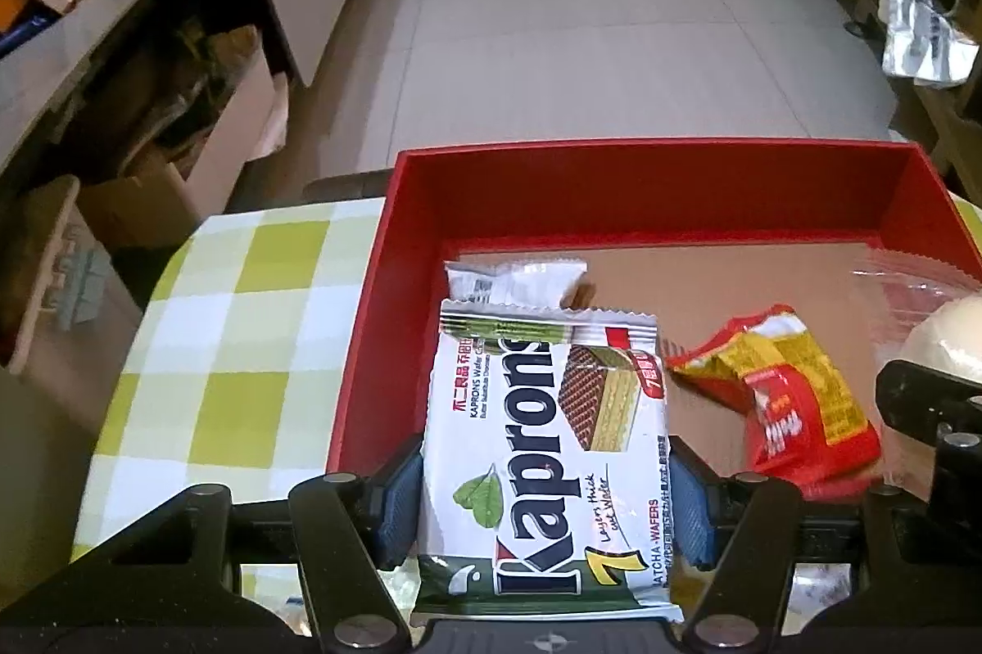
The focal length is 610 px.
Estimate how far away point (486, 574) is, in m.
0.118
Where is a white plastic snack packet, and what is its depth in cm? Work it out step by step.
Position in the image: (544, 504)
Edge pixels: (424, 456), (667, 467)
Span in the image = √((667 − 424)² + (467 − 456)²) = 243 px
Physical span ≈ 5.5 cm
Distance from the camera = focal length × physical span / span in the image = 610 × 5.5 / 243 = 13.8 cm
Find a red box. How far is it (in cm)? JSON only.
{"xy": [581, 193], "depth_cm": 32.3}
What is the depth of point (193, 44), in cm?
58.1
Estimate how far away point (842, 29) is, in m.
0.981
